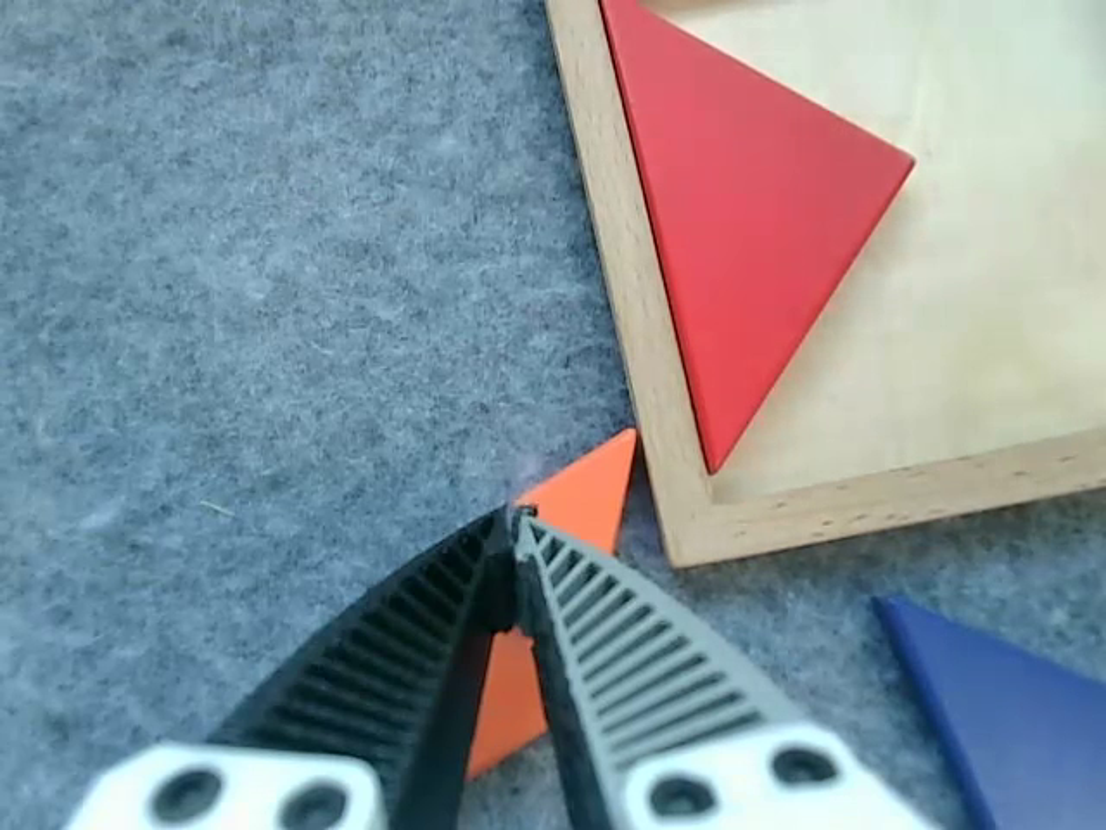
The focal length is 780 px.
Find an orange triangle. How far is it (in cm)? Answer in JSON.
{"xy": [581, 500], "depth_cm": 13.4}
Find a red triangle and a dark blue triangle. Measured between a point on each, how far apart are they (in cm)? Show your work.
Red triangle: at (769, 191), depth ≈ 14.0 cm
Dark blue triangle: at (1020, 721), depth ≈ 12.5 cm
Difference across the image ≈ 9.6 cm
Depth difference = 14.0 - 12.5 = 1.5 cm
Total distance = sqrt(difference across the image^2 + depth difference^2) = sqrt(9.6^2 + 1.5^2) = 9.7 cm
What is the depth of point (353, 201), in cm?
15.5
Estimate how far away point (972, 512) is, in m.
0.139
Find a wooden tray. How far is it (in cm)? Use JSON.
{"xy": [942, 389], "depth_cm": 14.1}
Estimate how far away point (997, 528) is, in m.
0.139
